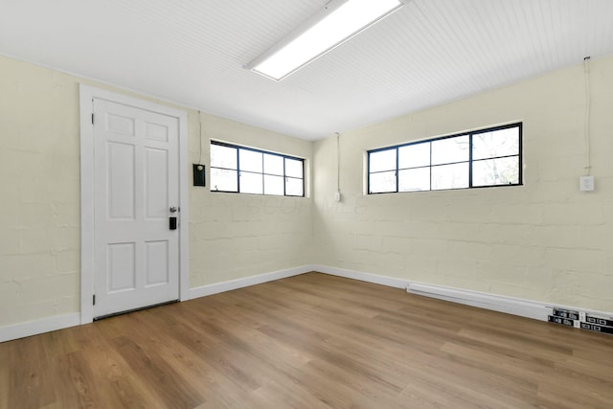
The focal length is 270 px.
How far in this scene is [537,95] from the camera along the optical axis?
284 cm

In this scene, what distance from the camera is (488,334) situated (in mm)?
2395

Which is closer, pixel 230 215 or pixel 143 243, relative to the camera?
pixel 143 243

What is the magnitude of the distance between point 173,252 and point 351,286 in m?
2.50

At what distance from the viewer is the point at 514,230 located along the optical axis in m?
2.97

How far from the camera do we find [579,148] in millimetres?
2617

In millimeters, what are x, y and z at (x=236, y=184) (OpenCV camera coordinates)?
(-1070, -306, 4074)

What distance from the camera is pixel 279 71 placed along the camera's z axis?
2666 millimetres

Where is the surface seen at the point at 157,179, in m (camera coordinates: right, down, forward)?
(-1.78, -0.30, 3.21)

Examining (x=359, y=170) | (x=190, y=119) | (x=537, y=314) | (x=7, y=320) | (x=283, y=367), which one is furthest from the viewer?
(x=359, y=170)

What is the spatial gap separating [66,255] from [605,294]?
5.13 meters

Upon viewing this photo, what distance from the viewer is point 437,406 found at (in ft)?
4.92

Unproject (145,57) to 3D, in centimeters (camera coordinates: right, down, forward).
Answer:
(-146, -132, 242)

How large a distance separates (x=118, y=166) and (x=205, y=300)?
1873 mm

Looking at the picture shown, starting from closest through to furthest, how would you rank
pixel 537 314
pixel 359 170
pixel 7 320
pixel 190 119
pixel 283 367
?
1. pixel 283 367
2. pixel 7 320
3. pixel 537 314
4. pixel 190 119
5. pixel 359 170

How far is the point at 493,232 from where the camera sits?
3.11m

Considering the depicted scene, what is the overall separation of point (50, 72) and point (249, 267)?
3.15 meters

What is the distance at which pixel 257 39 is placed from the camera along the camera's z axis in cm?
217

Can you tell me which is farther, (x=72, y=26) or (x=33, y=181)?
(x=33, y=181)

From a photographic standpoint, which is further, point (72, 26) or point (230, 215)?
point (230, 215)

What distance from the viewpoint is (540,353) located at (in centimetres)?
205

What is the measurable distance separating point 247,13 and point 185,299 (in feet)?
10.3

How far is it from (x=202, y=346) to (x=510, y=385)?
220 cm
